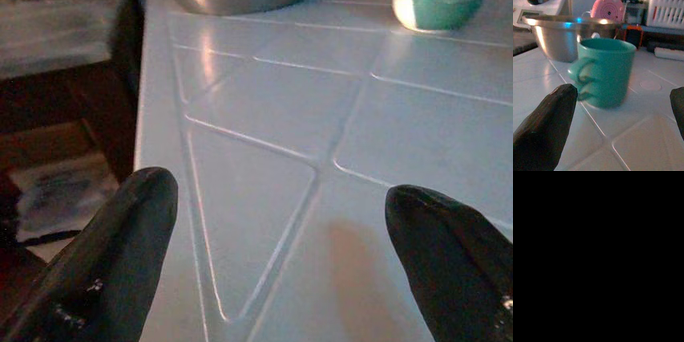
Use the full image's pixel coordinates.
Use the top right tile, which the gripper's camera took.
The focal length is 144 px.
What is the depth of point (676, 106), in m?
0.091
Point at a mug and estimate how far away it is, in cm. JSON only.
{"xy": [606, 71], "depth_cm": 17.3}
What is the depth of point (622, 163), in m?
0.142
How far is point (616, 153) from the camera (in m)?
0.152
